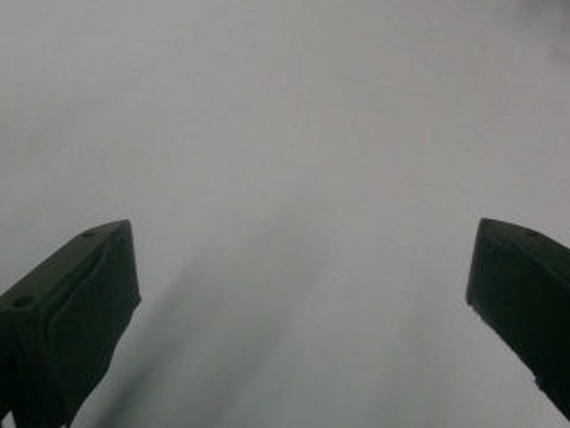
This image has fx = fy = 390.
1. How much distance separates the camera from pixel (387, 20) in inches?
9.4 inches
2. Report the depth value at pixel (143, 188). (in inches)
5.8 inches
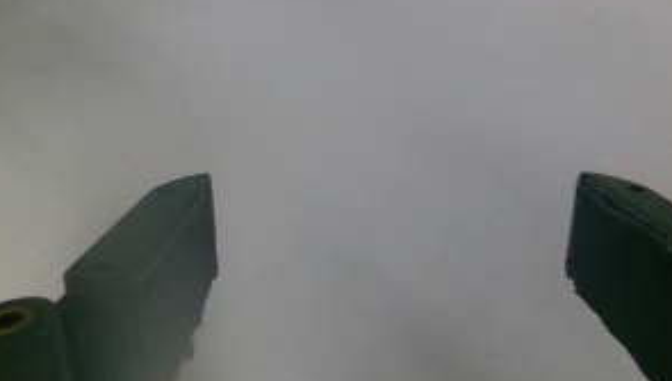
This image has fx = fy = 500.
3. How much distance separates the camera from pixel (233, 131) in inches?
8.3 inches
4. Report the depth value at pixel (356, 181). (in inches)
7.5 inches
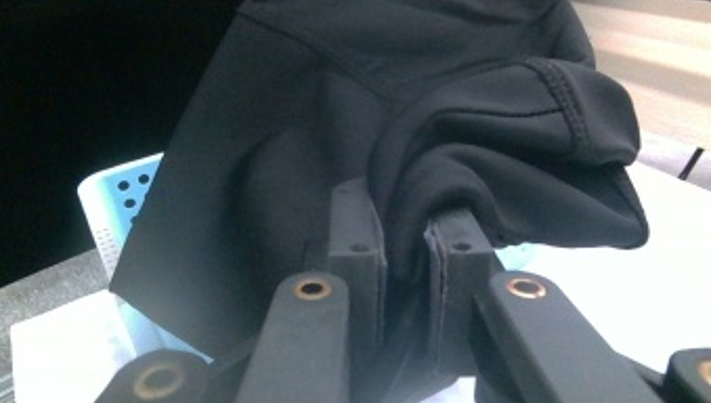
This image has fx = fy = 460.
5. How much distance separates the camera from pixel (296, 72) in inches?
6.9 inches
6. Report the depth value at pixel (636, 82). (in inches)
55.4 inches
